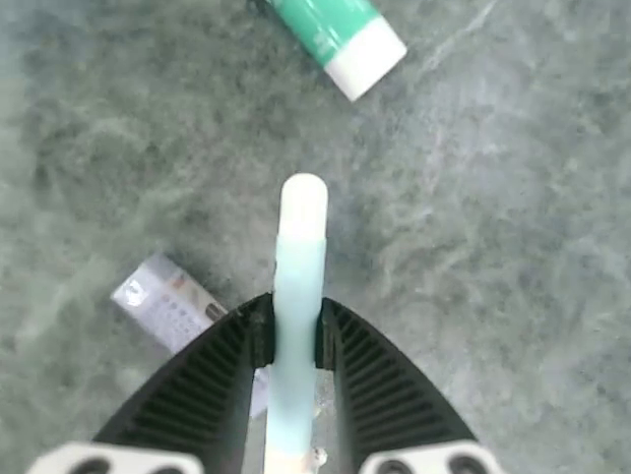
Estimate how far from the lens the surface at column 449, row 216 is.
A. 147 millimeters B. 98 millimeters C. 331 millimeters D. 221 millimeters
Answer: A. 147 millimeters
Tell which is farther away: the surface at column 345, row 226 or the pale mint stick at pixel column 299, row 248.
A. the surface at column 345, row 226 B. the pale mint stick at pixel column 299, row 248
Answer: A. the surface at column 345, row 226
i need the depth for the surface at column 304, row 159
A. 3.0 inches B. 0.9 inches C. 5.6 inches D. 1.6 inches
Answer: C. 5.6 inches
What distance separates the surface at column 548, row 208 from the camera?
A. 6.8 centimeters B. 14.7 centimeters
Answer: B. 14.7 centimeters
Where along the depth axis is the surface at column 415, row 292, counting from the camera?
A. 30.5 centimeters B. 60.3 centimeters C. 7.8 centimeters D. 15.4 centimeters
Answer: D. 15.4 centimeters
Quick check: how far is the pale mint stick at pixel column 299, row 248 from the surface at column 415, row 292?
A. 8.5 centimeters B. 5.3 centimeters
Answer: B. 5.3 centimeters
